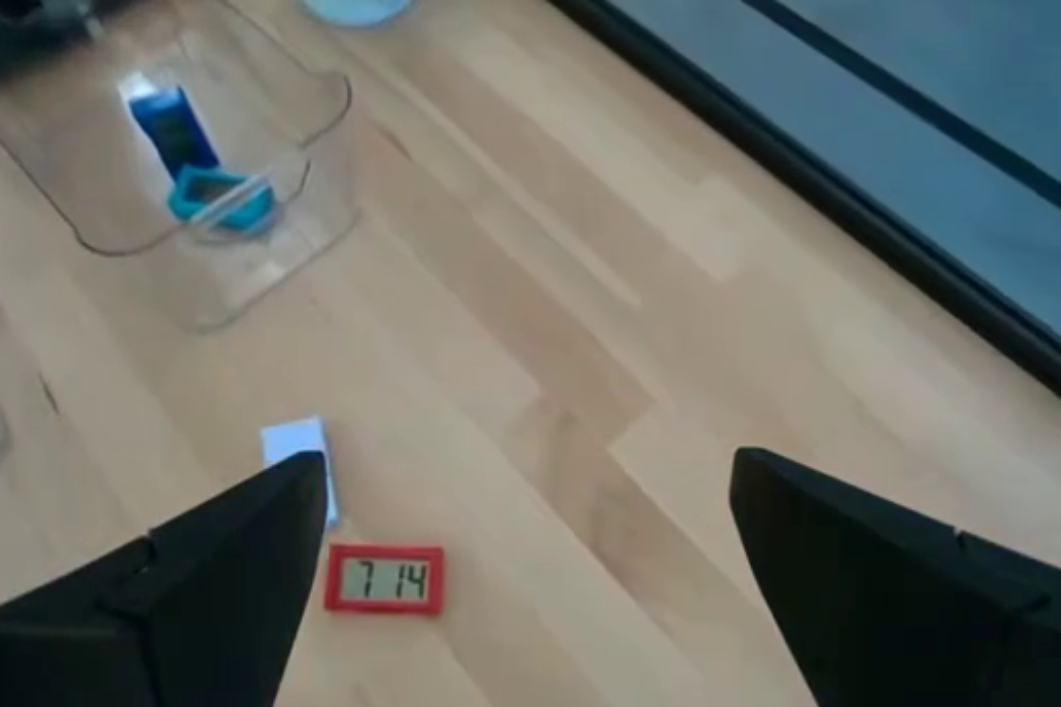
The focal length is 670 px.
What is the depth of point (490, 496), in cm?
38.6
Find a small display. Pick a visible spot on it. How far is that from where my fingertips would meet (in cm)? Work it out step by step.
Where the fingertips would meet: at (539, 480), depth ≈ 10.9 cm
Small display: at (385, 582), depth ≈ 35.8 cm
Forward = object depth - fingertip depth = 35.8 - 10.9 = 24.9 cm
Right of the fingertips ≈ -5.8 cm
Down from the fingertips ≈ 9.7 cm
Total distance = √(forward² + right² + down²) = √(24.9² + (-5.8)² + 9.7²) = 27.3 cm
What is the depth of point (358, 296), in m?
0.441
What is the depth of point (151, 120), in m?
0.431
